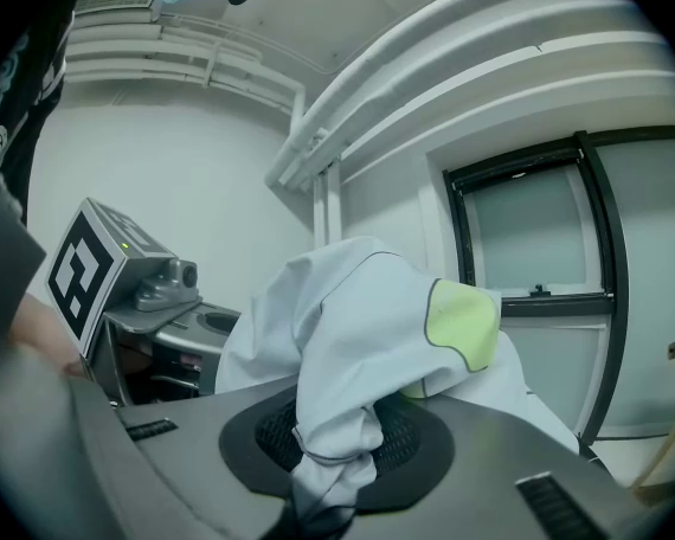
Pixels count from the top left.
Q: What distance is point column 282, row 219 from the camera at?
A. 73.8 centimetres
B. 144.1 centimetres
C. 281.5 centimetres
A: B
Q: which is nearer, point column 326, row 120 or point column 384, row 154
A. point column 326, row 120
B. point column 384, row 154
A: A
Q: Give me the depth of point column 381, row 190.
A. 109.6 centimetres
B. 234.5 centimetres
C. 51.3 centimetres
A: A
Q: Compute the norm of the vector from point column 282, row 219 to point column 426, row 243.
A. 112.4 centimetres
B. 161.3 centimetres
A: A
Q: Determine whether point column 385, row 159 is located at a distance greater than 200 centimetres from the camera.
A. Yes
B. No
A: B
